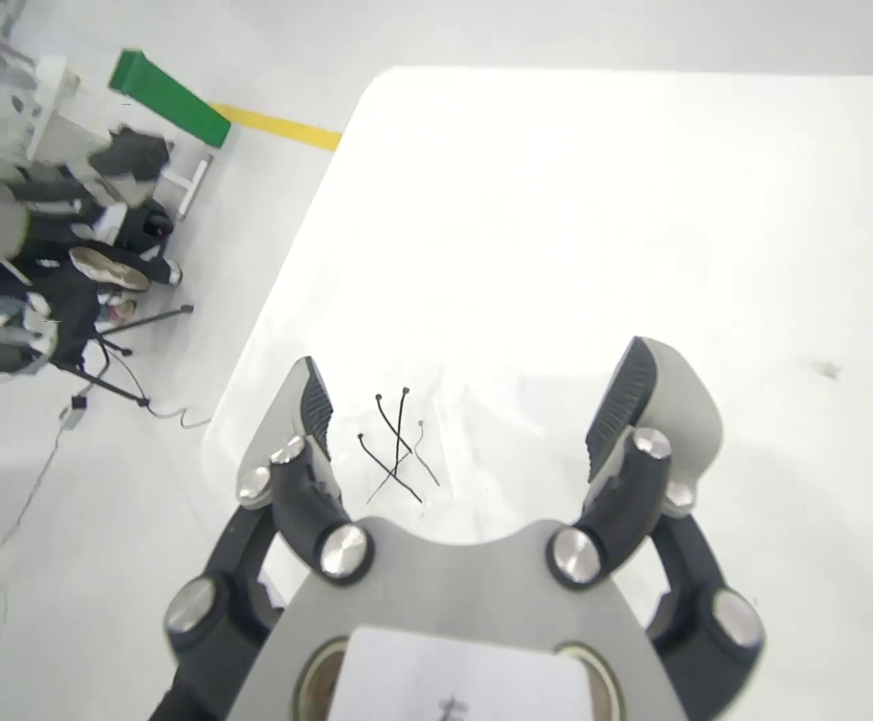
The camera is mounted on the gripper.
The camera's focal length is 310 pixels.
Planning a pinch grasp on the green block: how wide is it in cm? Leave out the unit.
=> 21.0
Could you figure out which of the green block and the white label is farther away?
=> green block
